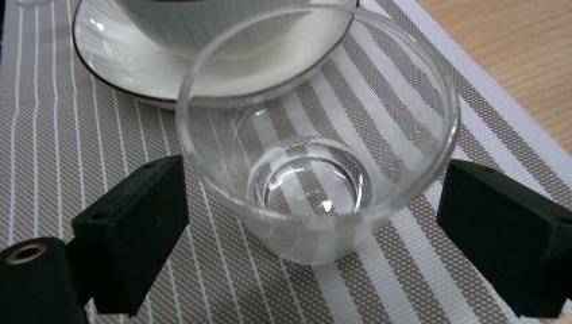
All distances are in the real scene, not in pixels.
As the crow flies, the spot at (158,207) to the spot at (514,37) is 9.7 inches.
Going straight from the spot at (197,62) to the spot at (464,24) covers 8.0 inches.
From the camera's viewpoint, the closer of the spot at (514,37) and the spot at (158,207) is the spot at (158,207).
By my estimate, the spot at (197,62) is 3.7 inches from the camera.
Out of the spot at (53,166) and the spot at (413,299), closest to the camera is the spot at (413,299).
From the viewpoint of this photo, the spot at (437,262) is 5.3 inches away.
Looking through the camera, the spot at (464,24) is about 8.1 inches away.
